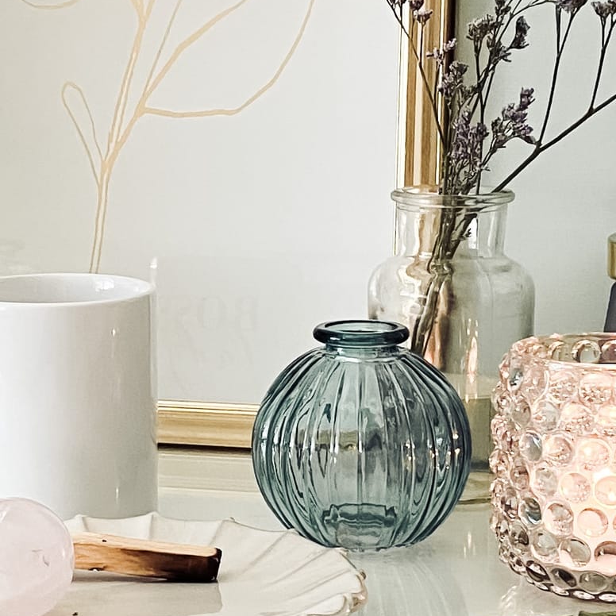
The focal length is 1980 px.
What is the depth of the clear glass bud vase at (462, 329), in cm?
103.3
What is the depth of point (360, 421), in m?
0.912
